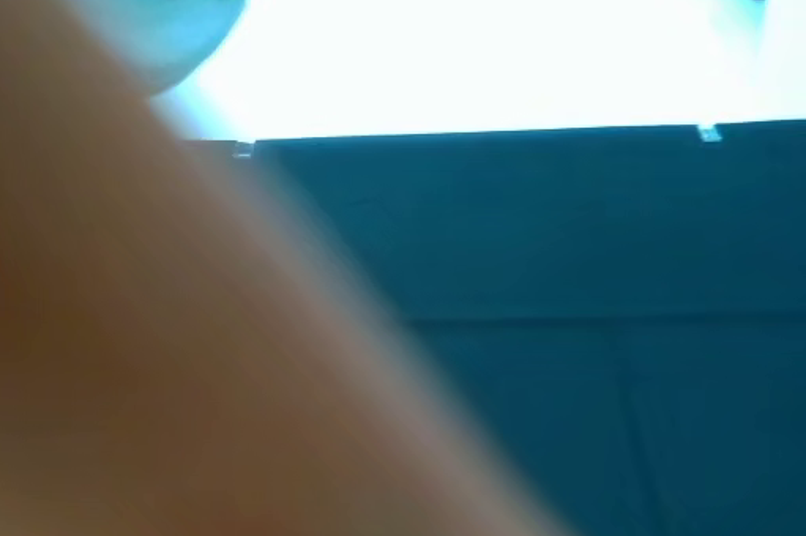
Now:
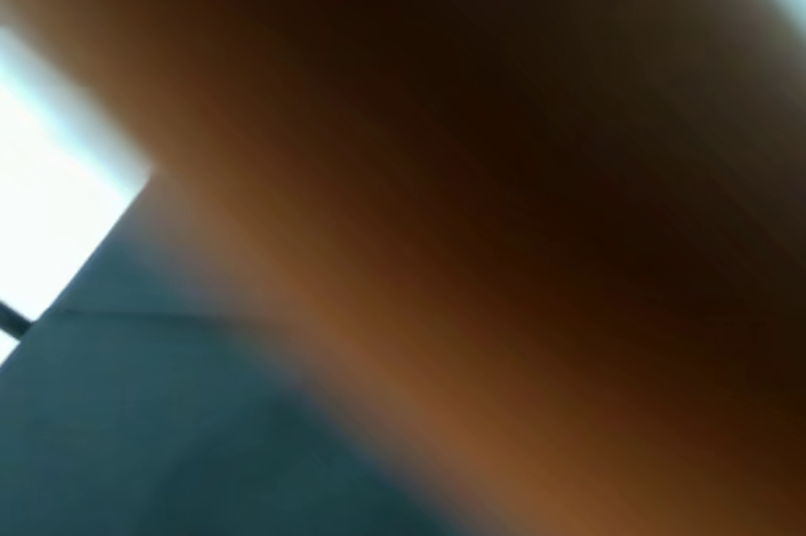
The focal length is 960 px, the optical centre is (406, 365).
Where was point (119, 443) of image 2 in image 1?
out of view
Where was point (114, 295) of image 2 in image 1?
out of view
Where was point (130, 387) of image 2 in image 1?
out of view
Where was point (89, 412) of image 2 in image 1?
out of view
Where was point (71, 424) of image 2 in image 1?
out of view
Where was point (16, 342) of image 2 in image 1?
out of view
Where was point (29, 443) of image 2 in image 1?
out of view
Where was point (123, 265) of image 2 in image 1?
out of view
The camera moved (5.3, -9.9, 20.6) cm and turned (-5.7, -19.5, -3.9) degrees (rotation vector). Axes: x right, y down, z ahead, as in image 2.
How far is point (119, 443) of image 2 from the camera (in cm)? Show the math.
Match in image 1: out of view, so can't triangulate
Estimated depth ≈ 61.5 cm
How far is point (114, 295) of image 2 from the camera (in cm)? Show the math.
Match in image 1: out of view, so can't triangulate
Estimated depth ≈ 73.1 cm
